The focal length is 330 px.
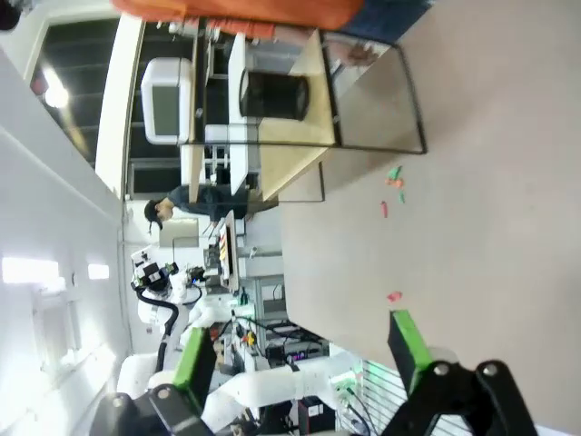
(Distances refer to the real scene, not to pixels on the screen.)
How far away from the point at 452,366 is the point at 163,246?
19.791 feet

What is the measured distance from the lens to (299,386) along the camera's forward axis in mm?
938

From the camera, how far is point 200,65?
1.256ft

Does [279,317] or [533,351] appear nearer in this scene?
[533,351]

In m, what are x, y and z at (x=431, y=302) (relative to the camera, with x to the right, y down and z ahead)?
(0.222, 0.124, 0.474)

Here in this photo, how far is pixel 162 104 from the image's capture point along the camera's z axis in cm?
42.3

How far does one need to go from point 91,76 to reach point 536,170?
6.40 m

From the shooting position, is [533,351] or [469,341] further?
[469,341]

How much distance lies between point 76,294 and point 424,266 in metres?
3.79

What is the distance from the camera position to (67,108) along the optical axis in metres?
4.58

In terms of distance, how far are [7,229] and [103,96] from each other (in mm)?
4054

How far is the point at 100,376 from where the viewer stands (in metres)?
3.46

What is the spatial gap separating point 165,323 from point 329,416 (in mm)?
1665

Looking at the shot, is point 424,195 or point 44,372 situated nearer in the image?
point 424,195

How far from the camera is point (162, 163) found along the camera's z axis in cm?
545.9

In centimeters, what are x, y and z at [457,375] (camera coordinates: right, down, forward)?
(5.6, 5.1, 9.2)

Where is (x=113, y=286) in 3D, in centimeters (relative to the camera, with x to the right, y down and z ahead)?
(-282.6, 98.8, 460.7)

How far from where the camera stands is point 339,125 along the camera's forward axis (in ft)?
1.39

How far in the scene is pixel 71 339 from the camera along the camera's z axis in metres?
2.81

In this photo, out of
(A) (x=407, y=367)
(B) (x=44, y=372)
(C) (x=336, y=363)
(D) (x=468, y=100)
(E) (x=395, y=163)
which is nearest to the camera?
(A) (x=407, y=367)

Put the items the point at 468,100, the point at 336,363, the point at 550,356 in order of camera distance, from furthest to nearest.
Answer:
the point at 336,363 > the point at 468,100 > the point at 550,356

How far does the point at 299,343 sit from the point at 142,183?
4198 millimetres

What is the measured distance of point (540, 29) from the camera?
0.24 m
